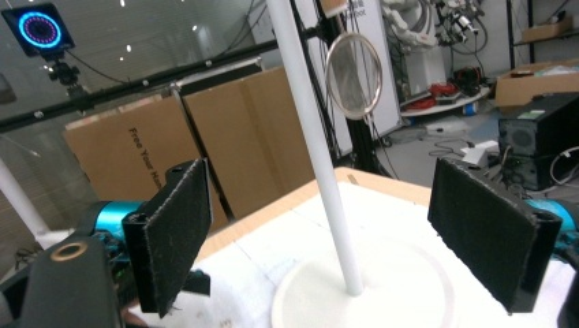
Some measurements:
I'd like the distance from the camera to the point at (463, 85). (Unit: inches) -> The point at (463, 85) has a depth from the camera of 108 inches.
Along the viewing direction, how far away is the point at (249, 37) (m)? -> The range from the camera to the point at (249, 37) is 2.75 metres.
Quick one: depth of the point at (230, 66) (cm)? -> The camera is separated from the point at (230, 66) by 211 centimetres.
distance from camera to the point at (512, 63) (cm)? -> In this image, the depth of the point at (512, 63) is roughly 252 centimetres.
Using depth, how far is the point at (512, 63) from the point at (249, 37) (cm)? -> The direct distance between the point at (512, 63) and the point at (249, 37) works out to 232 centimetres.
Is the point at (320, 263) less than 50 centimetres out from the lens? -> yes
